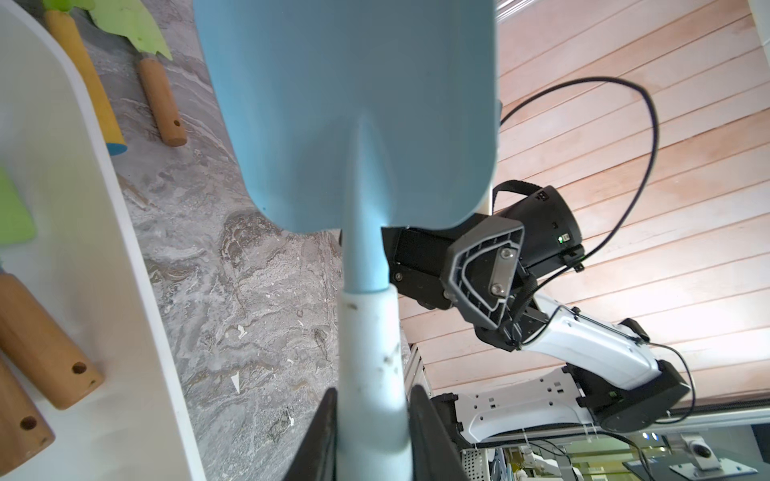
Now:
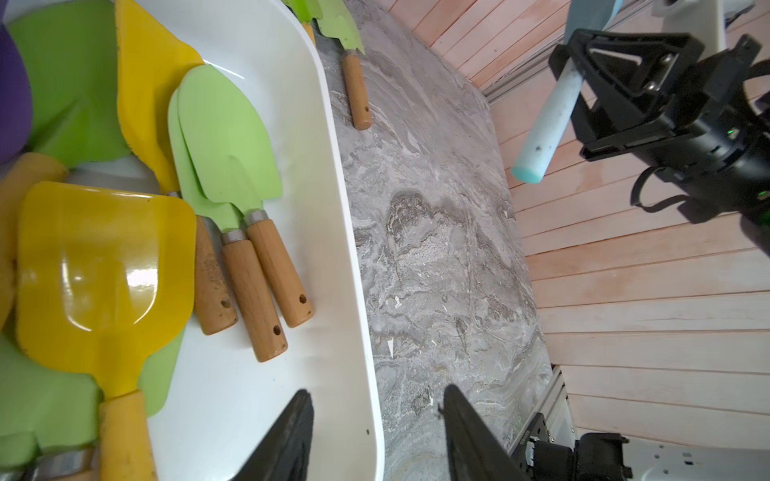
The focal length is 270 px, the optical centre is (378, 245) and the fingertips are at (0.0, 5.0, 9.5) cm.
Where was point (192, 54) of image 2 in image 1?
out of view
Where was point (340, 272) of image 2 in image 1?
[135, 326]
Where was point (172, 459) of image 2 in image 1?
out of view
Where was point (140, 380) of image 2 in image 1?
out of view
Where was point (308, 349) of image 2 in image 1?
[98, 426]
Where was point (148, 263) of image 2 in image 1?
out of view
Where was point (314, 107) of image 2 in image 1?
[75, 126]
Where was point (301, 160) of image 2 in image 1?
[66, 193]
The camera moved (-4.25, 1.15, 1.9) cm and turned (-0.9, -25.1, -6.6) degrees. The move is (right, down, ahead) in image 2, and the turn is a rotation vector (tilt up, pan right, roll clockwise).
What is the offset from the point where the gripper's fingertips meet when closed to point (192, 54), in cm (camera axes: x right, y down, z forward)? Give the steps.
In image 1: out of view, so can't triangulate
Estimated depth ~ 18.9 cm
Right of the camera ~ -13.0 cm
Down from the camera ~ -12.6 cm
Offset = (right, down, depth) - fingertips = (-13.0, -12.6, 18.9) - (0.0, 5.0, 9.5) = (-13.0, -17.6, 9.4) cm
Between the fingers? no
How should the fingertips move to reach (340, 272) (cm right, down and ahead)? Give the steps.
In image 1: (135, 326)
Lens distortion: small
Without the rotation = (135, 326) rotated by (0.9, 25.1, 6.6) degrees = (291, 288)
Parallax in x = 291 - 340 = -49 px
Pixels from centre = 291 - 378 = -87 px
Depth = (focal length * move right - pixels from centre * move ahead) / parallax = (270 * (-4.25) - (-87) * 1.9) / (-49) = (-1147.5 - (-165.3)) / (-49) = -982.2 / (-49) = 20.0 cm
Right of the camera = (x - centre x) * depth / focal length = (340 - 378) * 20.0 / 270 = -2.8 cm
Down from the camera = (y - centre y) * depth / focal length = (272 - 245) * 20.0 / 270 = 2.0 cm
Offset = (right, down, depth) - fingertips = (-2.8, 2.0, 20.0) - (0.0, 5.0, 9.5) = (-2.8, -3.0, 10.5) cm
Between the fingers? no
